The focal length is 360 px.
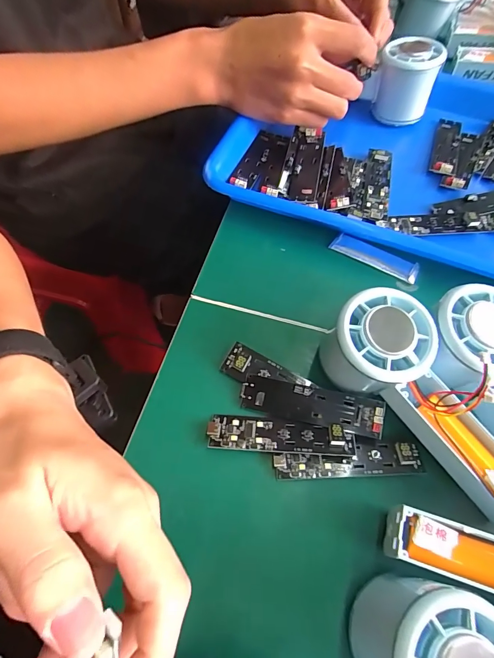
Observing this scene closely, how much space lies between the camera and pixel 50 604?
0.123 metres

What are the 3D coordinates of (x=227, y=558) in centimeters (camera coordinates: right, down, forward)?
(-1.1, 13.0, 20.6)

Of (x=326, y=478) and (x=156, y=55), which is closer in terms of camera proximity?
(x=326, y=478)

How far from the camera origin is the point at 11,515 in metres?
0.132

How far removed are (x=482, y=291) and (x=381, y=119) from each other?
254mm

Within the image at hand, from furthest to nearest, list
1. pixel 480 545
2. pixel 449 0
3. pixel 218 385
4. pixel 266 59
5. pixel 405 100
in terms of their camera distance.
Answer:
1. pixel 449 0
2. pixel 405 100
3. pixel 266 59
4. pixel 218 385
5. pixel 480 545

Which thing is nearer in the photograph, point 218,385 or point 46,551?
point 46,551

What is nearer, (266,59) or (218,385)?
(218,385)

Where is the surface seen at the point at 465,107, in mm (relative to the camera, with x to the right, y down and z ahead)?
(236, -239, 393)

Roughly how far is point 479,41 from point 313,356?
1.408ft

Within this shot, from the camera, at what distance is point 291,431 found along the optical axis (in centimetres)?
23.7

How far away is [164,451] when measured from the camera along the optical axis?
232mm

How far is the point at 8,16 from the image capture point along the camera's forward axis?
0.297m

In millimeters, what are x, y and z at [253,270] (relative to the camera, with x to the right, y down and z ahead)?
(5, -48, 302)

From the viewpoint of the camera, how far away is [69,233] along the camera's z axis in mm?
440

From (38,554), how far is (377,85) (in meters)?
0.452

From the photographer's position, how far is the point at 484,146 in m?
0.357

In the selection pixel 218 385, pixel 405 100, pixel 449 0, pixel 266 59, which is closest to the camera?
pixel 218 385

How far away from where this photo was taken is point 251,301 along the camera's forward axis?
28.7cm

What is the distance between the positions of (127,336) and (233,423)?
437 mm

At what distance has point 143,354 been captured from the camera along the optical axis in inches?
25.27

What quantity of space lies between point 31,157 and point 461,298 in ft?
1.392

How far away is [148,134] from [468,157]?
35.2 cm
